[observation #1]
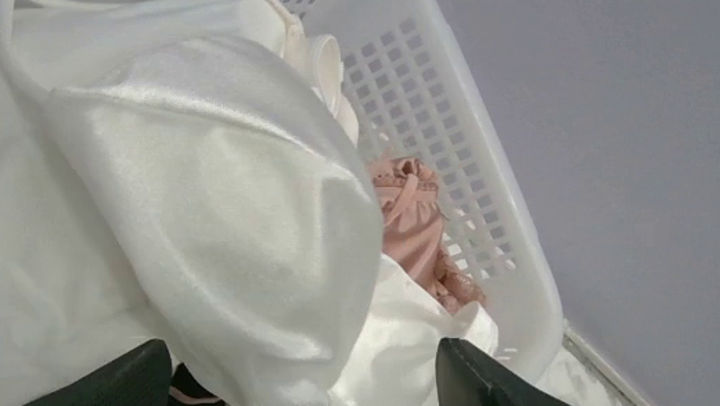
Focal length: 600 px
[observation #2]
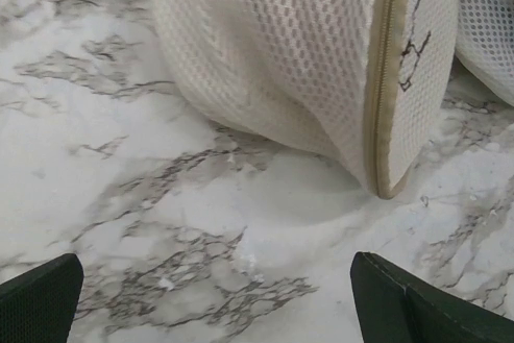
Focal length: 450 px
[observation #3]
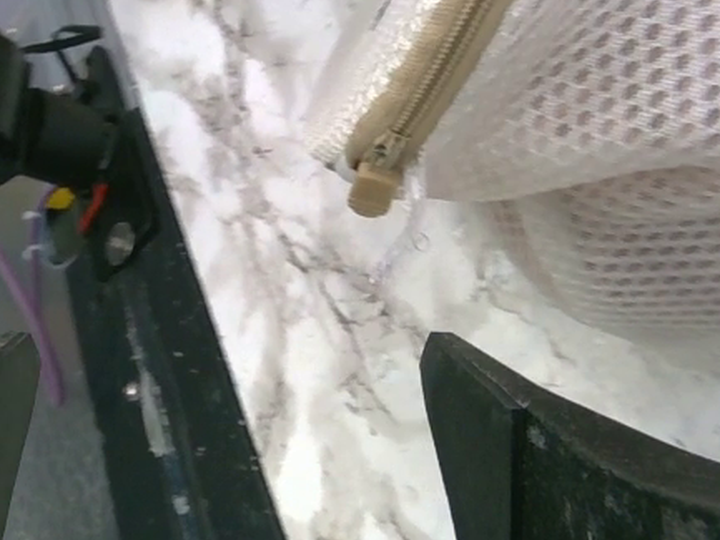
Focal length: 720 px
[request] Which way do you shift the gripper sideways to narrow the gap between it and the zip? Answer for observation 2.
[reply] right
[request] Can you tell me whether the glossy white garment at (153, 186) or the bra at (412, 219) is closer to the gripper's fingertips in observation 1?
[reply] glossy white garment
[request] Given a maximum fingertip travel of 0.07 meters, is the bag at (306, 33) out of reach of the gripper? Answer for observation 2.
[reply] yes
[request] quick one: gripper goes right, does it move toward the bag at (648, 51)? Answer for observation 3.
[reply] yes
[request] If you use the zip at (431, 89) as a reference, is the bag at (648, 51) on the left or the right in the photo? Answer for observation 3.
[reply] right
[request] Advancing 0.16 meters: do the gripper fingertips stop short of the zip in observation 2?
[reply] no
